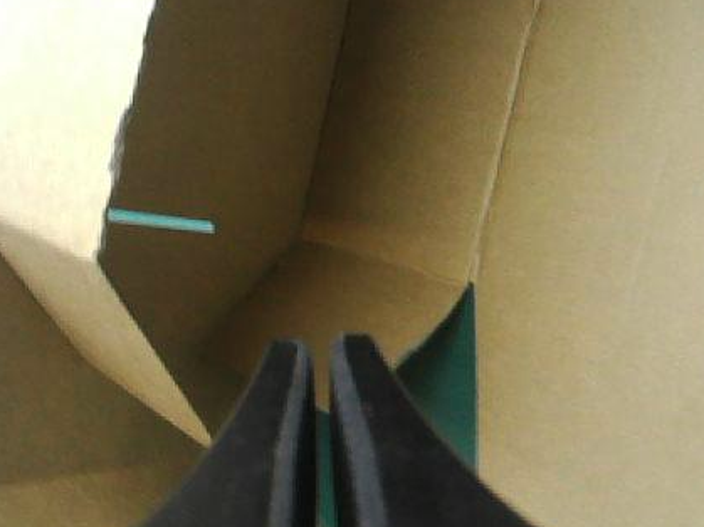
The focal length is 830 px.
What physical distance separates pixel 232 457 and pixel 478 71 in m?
0.30

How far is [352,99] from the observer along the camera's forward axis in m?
0.40

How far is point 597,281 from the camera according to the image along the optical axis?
1.056 ft

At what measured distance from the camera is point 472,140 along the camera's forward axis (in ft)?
1.17

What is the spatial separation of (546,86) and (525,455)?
0.480ft

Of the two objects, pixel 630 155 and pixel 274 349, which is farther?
pixel 630 155

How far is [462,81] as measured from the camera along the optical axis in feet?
1.18

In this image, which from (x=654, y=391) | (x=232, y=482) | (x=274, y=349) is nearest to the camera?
(x=232, y=482)

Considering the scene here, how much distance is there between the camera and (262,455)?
8.7 cm

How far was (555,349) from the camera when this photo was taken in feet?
1.08

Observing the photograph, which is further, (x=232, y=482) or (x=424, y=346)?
(x=424, y=346)

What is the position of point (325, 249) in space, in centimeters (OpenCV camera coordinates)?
(-1.3, -0.7, 39.7)

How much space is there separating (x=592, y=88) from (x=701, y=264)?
78 millimetres

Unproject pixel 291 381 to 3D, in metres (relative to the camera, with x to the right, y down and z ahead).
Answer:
(-0.007, 0.014, 0.103)

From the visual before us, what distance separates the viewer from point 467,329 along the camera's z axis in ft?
1.15

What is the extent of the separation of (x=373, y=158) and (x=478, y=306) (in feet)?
0.28

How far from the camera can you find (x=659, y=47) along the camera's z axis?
312 millimetres

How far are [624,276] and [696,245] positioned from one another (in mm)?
27

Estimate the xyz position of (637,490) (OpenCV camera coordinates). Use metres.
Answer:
(0.100, 0.079, 0.309)

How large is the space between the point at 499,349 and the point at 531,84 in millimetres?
109

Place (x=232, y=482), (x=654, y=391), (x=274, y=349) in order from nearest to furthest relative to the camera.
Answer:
(x=232, y=482) → (x=274, y=349) → (x=654, y=391)

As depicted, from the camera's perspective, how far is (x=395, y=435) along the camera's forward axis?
91mm
